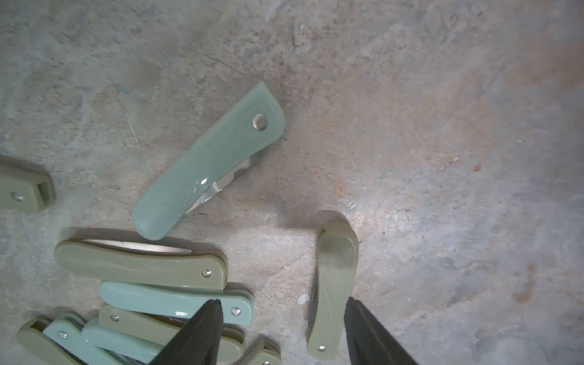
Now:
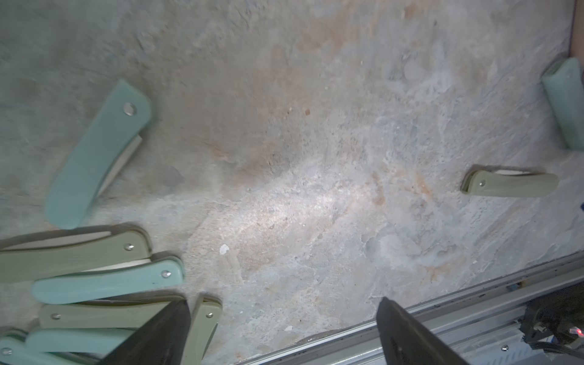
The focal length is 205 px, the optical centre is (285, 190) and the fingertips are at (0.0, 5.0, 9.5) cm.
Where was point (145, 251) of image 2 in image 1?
[222, 283]
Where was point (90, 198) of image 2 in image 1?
[181, 213]
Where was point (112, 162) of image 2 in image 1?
[217, 178]
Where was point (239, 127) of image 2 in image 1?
[378, 167]
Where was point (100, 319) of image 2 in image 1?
[156, 334]
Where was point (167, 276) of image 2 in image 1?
[237, 314]
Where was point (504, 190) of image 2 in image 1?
out of view
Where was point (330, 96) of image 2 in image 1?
[520, 153]
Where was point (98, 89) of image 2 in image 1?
[225, 88]
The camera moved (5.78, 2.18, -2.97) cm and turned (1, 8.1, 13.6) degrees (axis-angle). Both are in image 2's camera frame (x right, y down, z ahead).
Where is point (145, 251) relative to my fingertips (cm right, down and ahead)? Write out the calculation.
Match in image 1: (222, 283)
Lens distortion: small
Without the rotation = (222, 283) rotated by (-1, -8.1, -13.6) degrees = (214, 308)
Disparity in x = 214 - 145 = 69 px
Pixels from centre = 214 - 285 = -71 px
Depth = (focal length * move right - pixels from centre * move ahead) / disparity = (205 * 5.78 - (-71) * (-2.97)) / 69 = (1184.9 - 210.87) / 69 = 974.03 / 69 = 14.1 cm
Right of the camera ≈ -9.6 cm
Down from the camera ≈ 3.9 cm
Offset = (right, down, depth) - fingertips = (-9.6, 3.9, 14.1) - (0.0, 5.0, 9.5) = (-9.6, -1.1, 4.6) cm
Between the fingers? no
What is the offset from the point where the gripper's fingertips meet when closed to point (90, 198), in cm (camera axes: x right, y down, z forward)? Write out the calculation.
Match in image 1: (181, 213)
Lens distortion: small
Without the rotation = (181, 213) rotated by (-1, -8.1, -13.6) degrees = (151, 248)
Disparity in x = 151 - 90 = 61 px
Pixels from centre = 151 - 285 = -134 px
Depth = (focal length * move right - pixels from centre * move ahead) / disparity = (205 * 5.78 - (-134) * (-2.97)) / 61 = (1184.9 - 397.98) / 61 = 786.92 / 61 = 12.9 cm
Right of the camera = (x - centre x) * depth / focal length = (90 - 285) * 12.9 / 205 = -12.3 cm
Down from the camera = (y - centre y) * depth / focal length = (198 - 190) * 12.9 / 205 = 0.5 cm
Offset = (right, down, depth) - fingertips = (-12.3, 0.5, 12.9) - (0.0, 5.0, 9.5) = (-12.3, -4.5, 3.4) cm
Between the fingers? no
